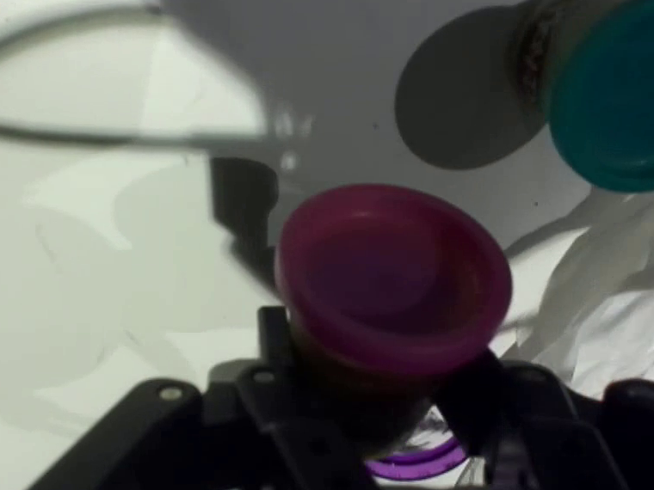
How far back from the lens is pixel (207,418)?
A: 17cm B: 8cm C: 24cm D: 12cm
=> D
Depth of the pink-lidded tub @ (393,278) from the viewer?
A: 7cm B: 14cm
=> B
How far are the pink-lidded tub @ (393,278) and the purple tub @ (422,462) from each other?
A: 11cm B: 22cm C: 5cm
=> A
Quick one: depth of pixel (573,229)?
A: 16cm B: 10cm C: 26cm
=> C
